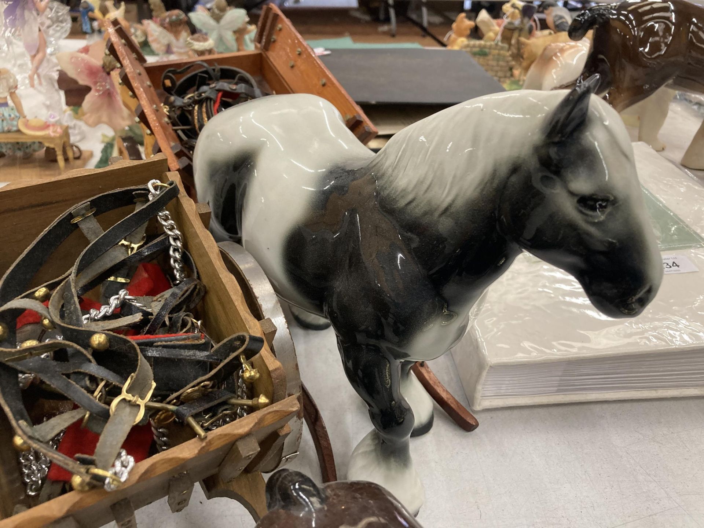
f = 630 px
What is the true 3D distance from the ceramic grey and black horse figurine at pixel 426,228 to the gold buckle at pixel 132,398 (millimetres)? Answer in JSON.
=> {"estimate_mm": 143}
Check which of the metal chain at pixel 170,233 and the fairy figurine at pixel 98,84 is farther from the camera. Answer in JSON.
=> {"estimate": "fairy figurine"}
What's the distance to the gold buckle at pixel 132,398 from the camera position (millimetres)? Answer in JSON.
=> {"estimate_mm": 261}
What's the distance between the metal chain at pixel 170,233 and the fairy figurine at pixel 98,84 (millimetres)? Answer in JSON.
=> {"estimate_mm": 260}
